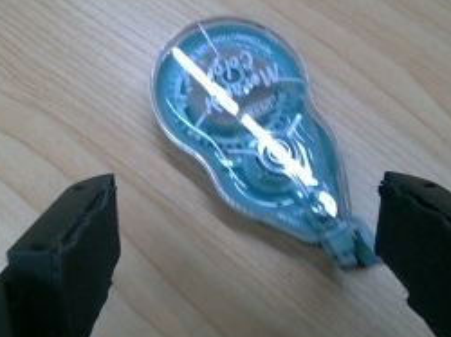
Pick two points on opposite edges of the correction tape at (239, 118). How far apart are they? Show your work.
Actual span ≈ 3.9 cm
Edges: (209, 174), (326, 125)
Span in pixels = sqrt((326 - 209)^2 + (174 - 125)^2) = 127 px
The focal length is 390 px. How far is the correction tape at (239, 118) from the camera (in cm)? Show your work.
Depth = focal length * actual span / span in pixels = 390 * 3.9 / 127 = 12.0 cm
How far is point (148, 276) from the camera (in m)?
0.118
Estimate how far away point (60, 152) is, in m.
0.130
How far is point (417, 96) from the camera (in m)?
0.140
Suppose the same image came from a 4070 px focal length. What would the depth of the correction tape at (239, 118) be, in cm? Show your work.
Depth = focal length * actual span / span in pixels = 4070 * 3.9 / 127 = 125.0 cm
